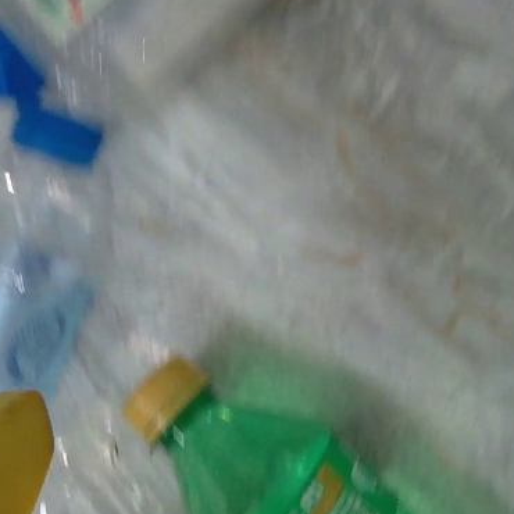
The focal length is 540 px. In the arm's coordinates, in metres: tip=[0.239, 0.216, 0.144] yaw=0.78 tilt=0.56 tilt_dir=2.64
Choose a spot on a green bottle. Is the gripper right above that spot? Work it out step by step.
Green bottle: pixel (270, 473)
Spot straight below the gripper: (373, 325)
Error right in the picture: about -0.032 m
Error up in the picture: about -0.042 m
Picture right, in the arm's axes = (cos(yaw), sin(yaw)) = (cos(0.78), sin(0.78)) = (0.711, 0.703)
Picture up, in the arm's axes = (-sin(yaw), cos(yaw)) = (-0.703, 0.711)
Move = error right * picture right + error up * picture up = -0.032 * (0.711, 0.703) + (-0.042) * (-0.703, 0.711) = (0.007, -0.052) m
Goal = tip + move = (0.239, 0.216) + (0.007, -0.052) = (0.246, 0.164) m
Length of the move = sqrt(0.007^2 + (-0.052)^2) = 0.052 m
Lined up (within 0.02 m)? 0.052 >= 0.02, so no
